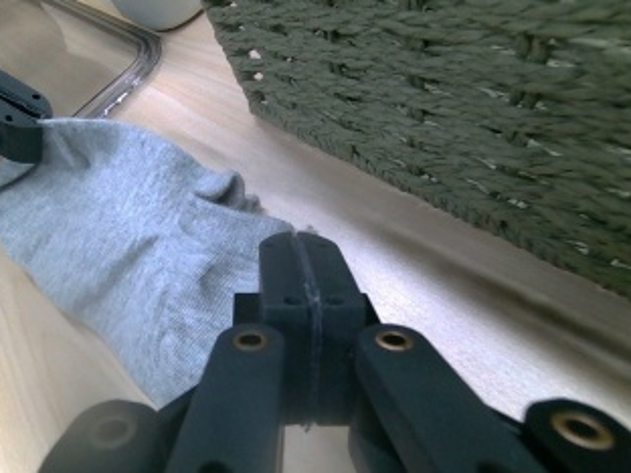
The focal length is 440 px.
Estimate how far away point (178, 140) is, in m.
0.214
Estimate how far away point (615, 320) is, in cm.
11.2
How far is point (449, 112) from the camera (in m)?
0.112
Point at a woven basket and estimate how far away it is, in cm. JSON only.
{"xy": [502, 104], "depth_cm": 9.7}
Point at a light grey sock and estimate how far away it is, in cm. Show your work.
Position in the image: (132, 229)
Edge pixels: (62, 309), (202, 169)
Apparent span = √((202 − 62)² + (309 − 169)²) = 198 px
Actual span ≈ 7.9 cm
Depth = focal length × actual span ÷ apparent span = 440 × 7.9 ÷ 198 = 17.6 cm
